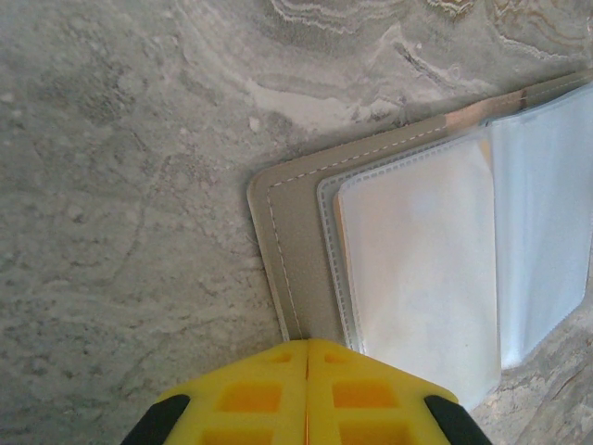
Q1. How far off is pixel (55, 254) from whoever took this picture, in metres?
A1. approx. 0.062 m

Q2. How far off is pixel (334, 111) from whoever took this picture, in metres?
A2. approx. 0.087 m

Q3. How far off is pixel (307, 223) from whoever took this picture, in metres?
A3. approx. 0.083 m

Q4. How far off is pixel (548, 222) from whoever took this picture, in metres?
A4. approx. 0.140 m

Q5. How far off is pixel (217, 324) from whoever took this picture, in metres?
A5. approx. 0.081 m

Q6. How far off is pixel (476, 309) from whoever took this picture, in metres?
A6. approx. 0.123 m

